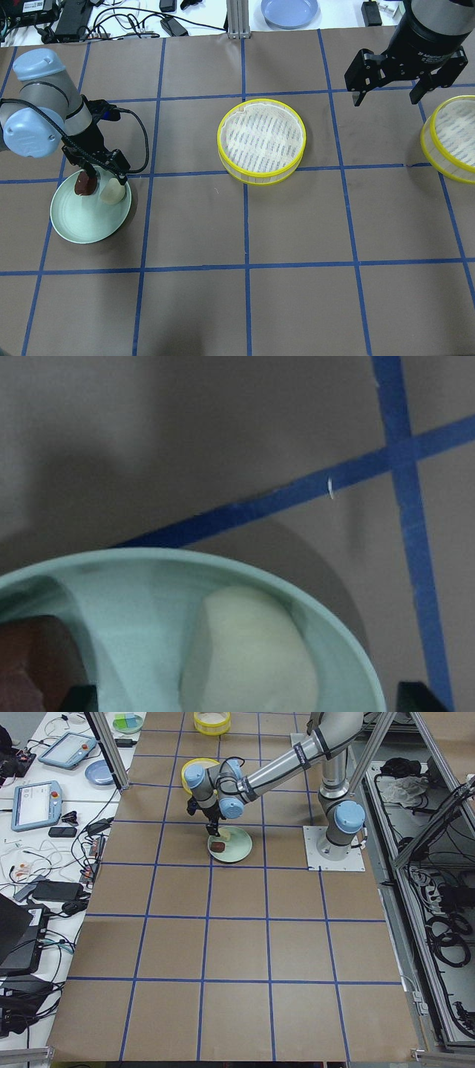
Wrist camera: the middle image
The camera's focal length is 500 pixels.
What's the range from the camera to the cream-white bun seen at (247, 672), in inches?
roughly 6 in
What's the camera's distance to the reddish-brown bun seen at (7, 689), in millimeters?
roughly 143 mm
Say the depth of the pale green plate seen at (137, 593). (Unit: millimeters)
roughly 180 mm
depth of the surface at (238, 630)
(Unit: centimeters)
roughly 16 cm
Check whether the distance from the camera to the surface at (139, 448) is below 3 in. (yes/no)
no
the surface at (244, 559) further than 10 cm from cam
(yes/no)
yes
